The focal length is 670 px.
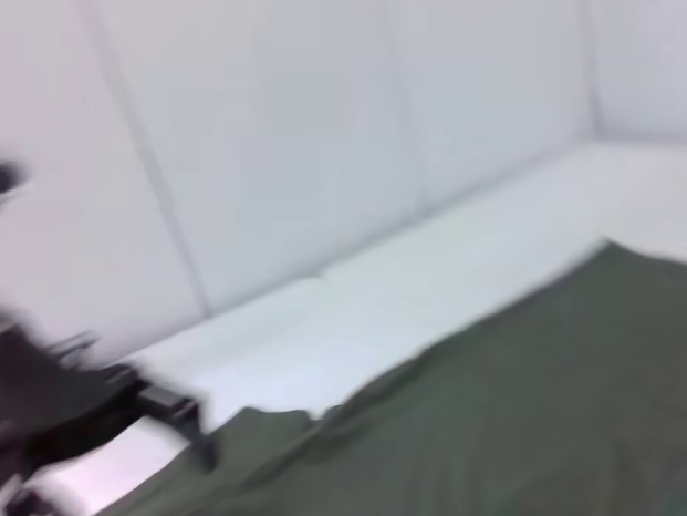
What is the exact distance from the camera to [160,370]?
0.783 meters

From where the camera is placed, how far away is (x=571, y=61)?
115.5 centimetres

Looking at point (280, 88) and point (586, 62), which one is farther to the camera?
point (586, 62)

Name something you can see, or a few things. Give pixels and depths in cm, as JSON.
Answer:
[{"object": "shirt", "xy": [519, 415], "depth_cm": 55.7}]

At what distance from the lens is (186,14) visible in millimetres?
818

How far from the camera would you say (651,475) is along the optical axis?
464 mm

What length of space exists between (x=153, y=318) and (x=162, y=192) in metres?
0.166

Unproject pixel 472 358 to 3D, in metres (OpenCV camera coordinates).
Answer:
(0.127, 0.098, 0.658)

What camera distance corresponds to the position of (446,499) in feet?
1.577

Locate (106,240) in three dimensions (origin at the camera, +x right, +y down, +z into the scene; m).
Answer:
(-0.290, -0.021, 0.827)

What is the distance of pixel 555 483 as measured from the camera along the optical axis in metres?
0.475

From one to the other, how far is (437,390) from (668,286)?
11.11 inches

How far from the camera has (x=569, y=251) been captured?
83.6cm

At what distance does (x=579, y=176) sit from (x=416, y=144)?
0.280 meters

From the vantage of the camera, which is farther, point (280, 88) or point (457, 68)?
point (457, 68)

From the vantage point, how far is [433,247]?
957mm

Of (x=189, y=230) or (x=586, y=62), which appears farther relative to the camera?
(x=586, y=62)

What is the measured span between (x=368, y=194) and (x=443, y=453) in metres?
0.541
